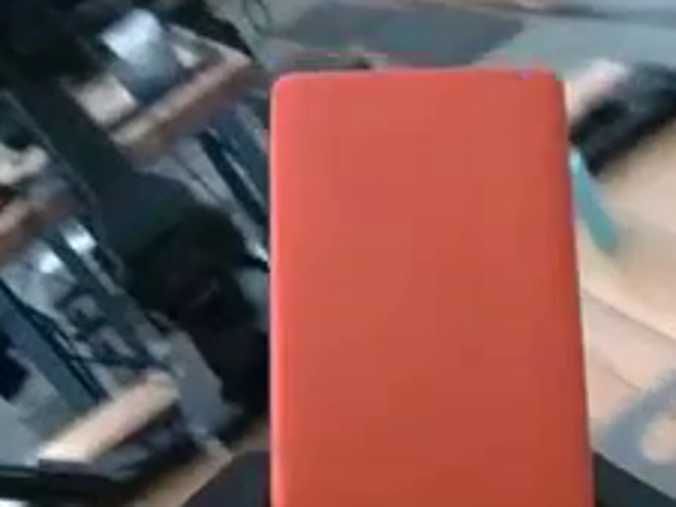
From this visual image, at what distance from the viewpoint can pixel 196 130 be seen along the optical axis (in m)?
1.883

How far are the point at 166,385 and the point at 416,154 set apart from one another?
73.6 cm

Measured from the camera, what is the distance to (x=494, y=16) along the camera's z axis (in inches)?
161.89

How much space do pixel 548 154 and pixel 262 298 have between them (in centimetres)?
59.8

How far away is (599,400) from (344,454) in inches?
17.65

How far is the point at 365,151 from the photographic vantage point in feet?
0.314

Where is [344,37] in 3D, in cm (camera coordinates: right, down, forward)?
(3.3, -110.3, 509.0)

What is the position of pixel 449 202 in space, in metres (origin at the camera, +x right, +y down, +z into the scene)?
(0.011, -0.005, 0.094)

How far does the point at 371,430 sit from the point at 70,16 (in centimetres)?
35.0

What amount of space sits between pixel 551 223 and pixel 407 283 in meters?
0.015

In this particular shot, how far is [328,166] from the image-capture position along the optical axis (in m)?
0.096

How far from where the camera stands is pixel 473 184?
0.094 meters

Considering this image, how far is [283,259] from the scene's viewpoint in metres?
0.093

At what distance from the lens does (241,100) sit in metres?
1.948

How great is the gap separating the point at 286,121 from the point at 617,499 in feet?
0.157

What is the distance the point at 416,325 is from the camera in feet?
0.297

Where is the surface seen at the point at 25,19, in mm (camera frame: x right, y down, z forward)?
(-122, -91, 386)

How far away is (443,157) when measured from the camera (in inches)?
3.75
